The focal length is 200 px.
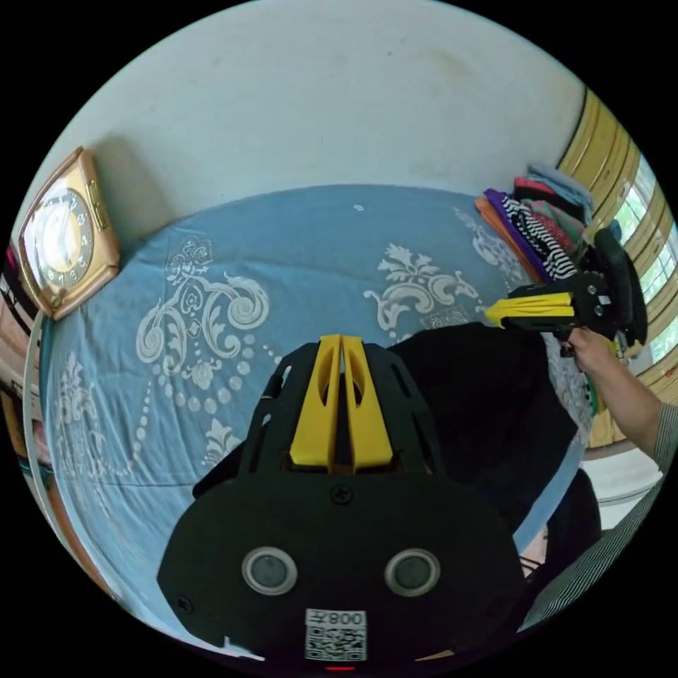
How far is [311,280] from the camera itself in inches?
16.17

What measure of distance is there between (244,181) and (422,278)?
0.652m

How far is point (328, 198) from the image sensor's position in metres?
0.549

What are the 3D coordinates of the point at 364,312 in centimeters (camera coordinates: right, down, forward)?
(4.6, -6.6, 39.6)

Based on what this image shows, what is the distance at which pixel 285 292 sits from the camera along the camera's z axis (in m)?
0.392

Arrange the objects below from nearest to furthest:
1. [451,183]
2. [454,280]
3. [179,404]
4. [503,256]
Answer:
1. [179,404]
2. [454,280]
3. [503,256]
4. [451,183]

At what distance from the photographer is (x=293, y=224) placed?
0.477 metres

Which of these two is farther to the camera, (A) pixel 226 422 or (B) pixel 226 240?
(B) pixel 226 240

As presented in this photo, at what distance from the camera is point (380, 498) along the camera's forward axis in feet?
0.151

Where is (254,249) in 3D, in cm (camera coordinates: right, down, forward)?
(-21.4, -23.4, 42.9)

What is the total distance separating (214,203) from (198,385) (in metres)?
0.619

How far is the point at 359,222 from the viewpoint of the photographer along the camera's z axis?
1.685 ft

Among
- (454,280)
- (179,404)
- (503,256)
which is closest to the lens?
(179,404)

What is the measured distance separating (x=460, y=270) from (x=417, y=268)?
6.13 inches

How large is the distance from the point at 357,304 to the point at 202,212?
0.624 meters

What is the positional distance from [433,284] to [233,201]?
691 millimetres

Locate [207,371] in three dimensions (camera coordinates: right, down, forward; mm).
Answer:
(-243, 47, 311)

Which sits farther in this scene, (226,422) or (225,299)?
(225,299)

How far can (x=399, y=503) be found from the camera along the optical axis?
1.75 inches

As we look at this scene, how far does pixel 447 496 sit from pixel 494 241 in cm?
97.8

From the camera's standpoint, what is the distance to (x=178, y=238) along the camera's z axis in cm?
42.8

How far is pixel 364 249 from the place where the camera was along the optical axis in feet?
1.536
